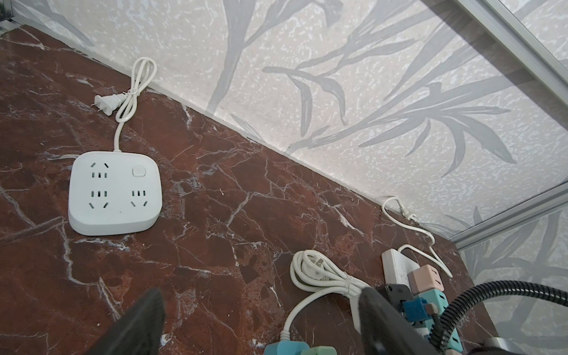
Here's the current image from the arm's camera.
(1) Estimate the camera's range to the white socket block at (x=114, y=194). Roughly is fine.
Solution: 0.28 m
(2) Is it the case that the spot at pixel (x=39, y=288) lies farther from the camera than the spot at pixel (x=511, y=329)? (Y/N)
Solution: N
(3) In terms of distance from the camera, does the spot at pixel (x=347, y=205) exceed the spot at pixel (x=155, y=279)? (Y/N)
Solution: Y
(4) Depth estimate for the spot at pixel (x=82, y=47), please. Roughly is fine.
Solution: 0.42 m
(5) The spot at pixel (x=243, y=142) is how far from the camera? Roughly is fine.
Solution: 0.52 m
